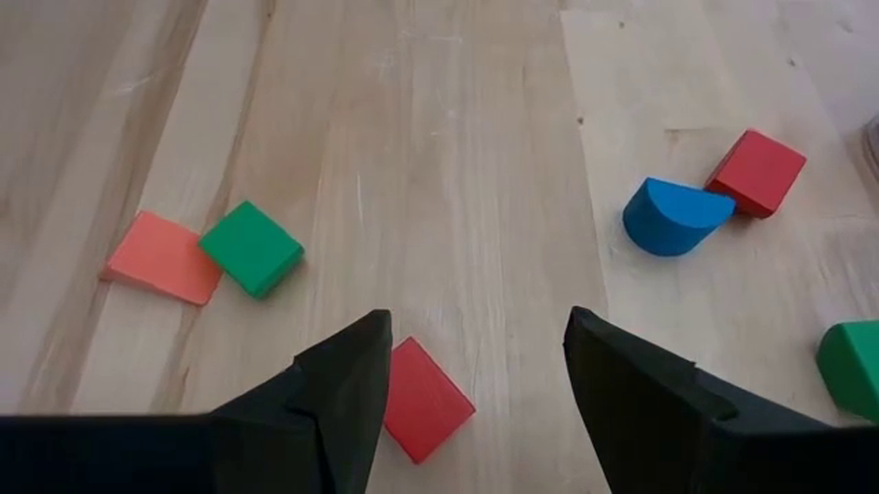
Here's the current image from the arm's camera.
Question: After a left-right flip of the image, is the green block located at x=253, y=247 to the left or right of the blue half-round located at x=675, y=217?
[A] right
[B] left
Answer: A

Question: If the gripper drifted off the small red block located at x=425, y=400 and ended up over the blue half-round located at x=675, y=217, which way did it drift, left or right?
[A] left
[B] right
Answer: B

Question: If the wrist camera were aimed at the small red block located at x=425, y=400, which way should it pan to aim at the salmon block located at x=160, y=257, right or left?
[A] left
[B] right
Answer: A

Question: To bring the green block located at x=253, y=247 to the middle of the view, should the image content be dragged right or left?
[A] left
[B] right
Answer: B

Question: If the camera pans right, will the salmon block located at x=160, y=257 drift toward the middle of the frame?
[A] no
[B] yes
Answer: A

